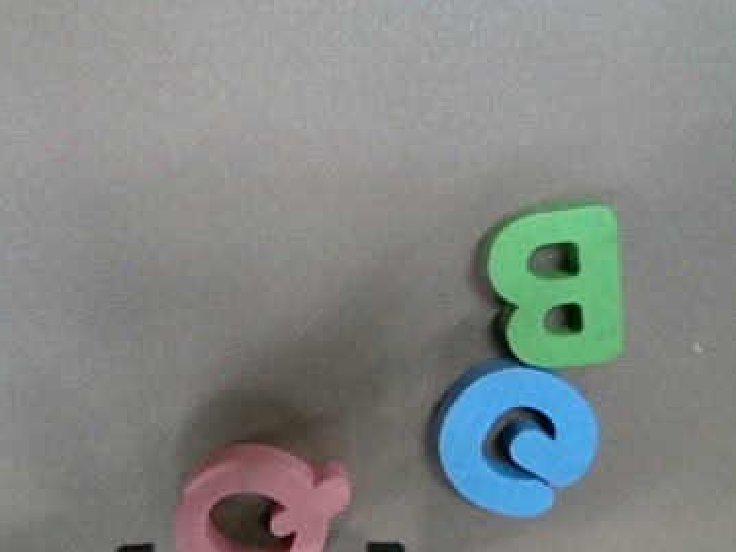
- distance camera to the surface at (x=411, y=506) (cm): 17
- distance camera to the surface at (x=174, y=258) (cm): 16
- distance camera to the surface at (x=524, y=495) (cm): 16
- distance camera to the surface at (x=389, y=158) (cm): 15
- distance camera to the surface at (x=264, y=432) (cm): 17
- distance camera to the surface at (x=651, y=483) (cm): 17
